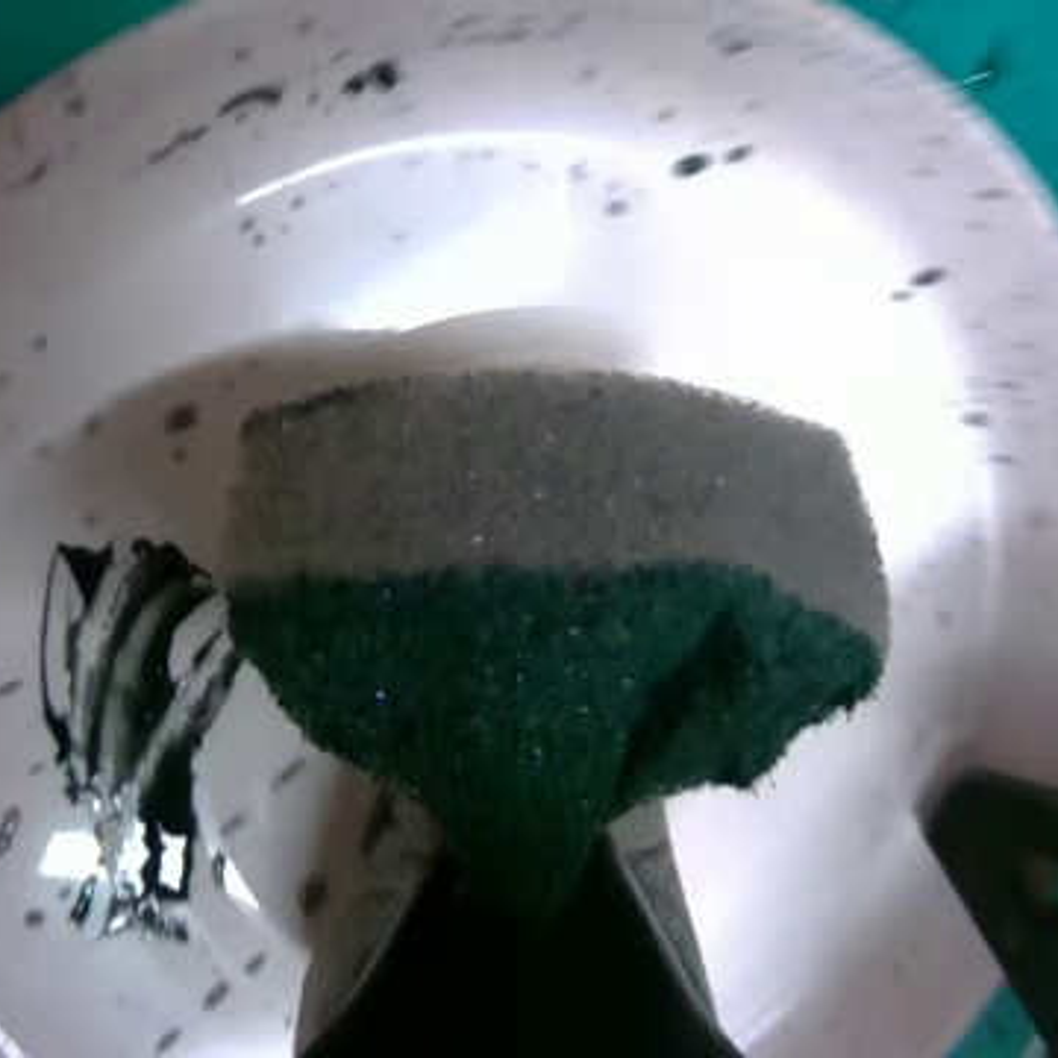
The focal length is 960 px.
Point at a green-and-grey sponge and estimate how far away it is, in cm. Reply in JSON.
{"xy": [559, 598], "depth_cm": 6.1}
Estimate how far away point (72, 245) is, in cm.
9.6
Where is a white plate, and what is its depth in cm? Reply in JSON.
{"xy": [430, 210], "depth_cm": 11.0}
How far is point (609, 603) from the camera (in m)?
0.06
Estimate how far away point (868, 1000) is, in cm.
17.1
